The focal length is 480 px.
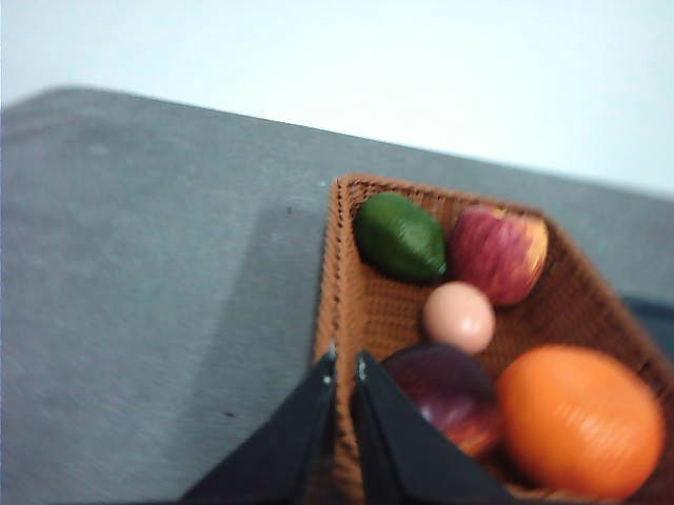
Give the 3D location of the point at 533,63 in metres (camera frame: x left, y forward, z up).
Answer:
(-0.254, 0.670, 0.262)

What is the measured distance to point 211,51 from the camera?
2.149 ft

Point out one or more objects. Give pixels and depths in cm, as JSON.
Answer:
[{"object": "dark purple fruit", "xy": [448, 396], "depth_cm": 20.6}, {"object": "green fruit", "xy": [400, 237], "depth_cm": 35.5}, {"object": "small pinkish-brown egg", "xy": [460, 317], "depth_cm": 29.2}, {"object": "red-yellow apple", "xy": [498, 253], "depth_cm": 33.8}, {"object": "basket", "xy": [336, 253], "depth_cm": 29.4}]

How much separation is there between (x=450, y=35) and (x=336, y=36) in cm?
15.3

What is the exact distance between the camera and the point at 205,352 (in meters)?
0.290

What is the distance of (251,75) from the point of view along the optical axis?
2.206ft

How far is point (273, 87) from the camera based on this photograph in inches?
26.85

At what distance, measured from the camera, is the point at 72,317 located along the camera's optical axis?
29.4 centimetres

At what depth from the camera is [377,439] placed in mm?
86

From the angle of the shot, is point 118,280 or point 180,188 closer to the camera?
point 118,280

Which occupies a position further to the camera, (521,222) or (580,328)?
(521,222)

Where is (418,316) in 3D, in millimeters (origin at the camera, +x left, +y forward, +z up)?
(-50, 348, -47)

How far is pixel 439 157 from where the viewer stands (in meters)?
0.713

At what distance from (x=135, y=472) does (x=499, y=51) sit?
65.5cm

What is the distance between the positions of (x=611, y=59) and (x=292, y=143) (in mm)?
458

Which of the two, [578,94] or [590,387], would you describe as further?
[578,94]

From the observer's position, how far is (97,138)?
52.8 cm

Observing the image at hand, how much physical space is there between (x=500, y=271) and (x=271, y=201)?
0.795 feet
